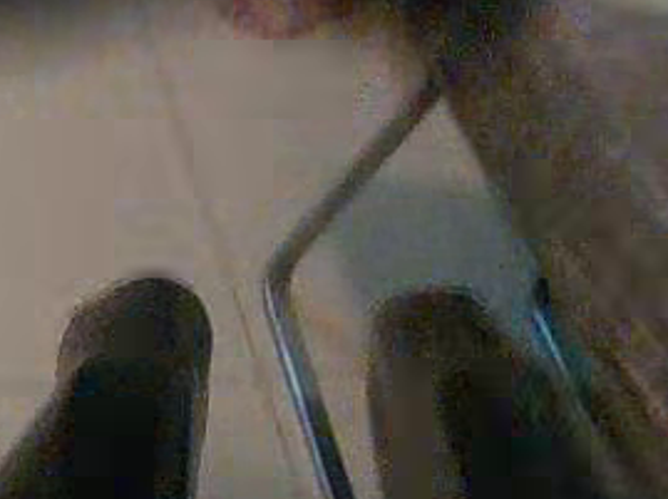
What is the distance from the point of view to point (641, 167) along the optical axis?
0.84 metres

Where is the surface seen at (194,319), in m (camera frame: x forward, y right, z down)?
(0.100, -0.014, 0.007)

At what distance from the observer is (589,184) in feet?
2.81

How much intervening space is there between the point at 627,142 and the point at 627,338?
0.16m

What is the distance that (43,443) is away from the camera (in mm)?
70

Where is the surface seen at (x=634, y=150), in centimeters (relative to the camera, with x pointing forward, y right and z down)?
(84.4, 23.8, -7.9)

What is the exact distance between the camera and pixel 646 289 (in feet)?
2.68

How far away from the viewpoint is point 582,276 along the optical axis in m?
0.86

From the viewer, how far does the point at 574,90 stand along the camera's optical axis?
872mm

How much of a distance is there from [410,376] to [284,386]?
86.8cm

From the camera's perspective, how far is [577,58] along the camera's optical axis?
2.881ft

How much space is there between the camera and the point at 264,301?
98.0 cm

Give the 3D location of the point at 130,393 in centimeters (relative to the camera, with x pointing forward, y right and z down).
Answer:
(7.6, -1.5, 1.1)

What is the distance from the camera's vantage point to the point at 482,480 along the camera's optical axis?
7.1 cm
